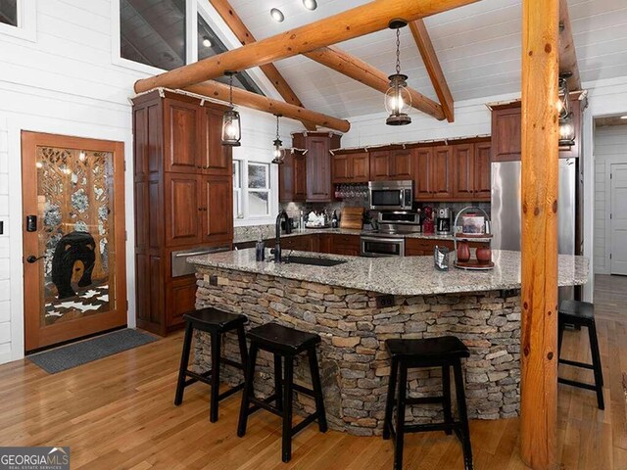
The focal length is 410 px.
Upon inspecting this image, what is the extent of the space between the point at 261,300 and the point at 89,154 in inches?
110

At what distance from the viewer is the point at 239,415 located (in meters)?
2.79

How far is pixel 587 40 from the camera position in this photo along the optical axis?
4.67 m

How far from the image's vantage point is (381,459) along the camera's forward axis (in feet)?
7.78

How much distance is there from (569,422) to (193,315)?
270cm

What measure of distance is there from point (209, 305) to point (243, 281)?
0.50m

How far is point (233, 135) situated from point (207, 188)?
1549mm

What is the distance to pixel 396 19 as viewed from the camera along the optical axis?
291cm

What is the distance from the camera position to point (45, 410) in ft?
9.62

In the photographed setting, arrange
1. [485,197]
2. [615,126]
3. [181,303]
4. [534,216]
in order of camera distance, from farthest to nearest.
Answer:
[615,126] → [485,197] → [181,303] → [534,216]

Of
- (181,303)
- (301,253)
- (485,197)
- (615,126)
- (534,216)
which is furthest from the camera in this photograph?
(615,126)

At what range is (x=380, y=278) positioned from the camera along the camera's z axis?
2594mm

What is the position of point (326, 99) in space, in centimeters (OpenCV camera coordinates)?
(22, -225, 684)

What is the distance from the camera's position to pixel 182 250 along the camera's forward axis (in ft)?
15.3

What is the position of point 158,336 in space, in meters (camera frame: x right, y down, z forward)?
(-1.72, 1.12, 4.55)

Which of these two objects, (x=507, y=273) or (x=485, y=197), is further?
(x=485, y=197)

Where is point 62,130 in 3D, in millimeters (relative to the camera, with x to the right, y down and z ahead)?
(-2561, -1063, 4195)

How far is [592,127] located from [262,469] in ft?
18.5

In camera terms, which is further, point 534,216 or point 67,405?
point 67,405

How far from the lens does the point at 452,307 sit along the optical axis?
272 centimetres

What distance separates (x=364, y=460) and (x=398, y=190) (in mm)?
4561

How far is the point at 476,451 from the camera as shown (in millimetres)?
2420

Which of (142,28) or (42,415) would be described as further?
(142,28)
